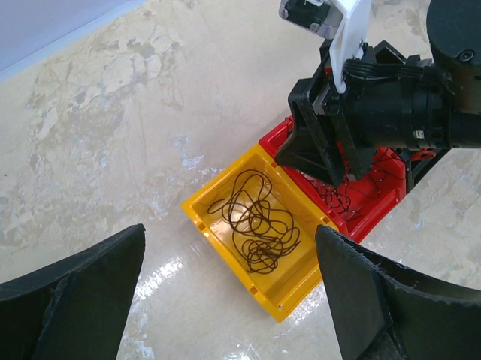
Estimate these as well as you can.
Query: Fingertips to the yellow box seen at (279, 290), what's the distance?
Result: 10.1 in
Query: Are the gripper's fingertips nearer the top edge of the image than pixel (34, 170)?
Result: no
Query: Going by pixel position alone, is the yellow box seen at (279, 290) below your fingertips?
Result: yes
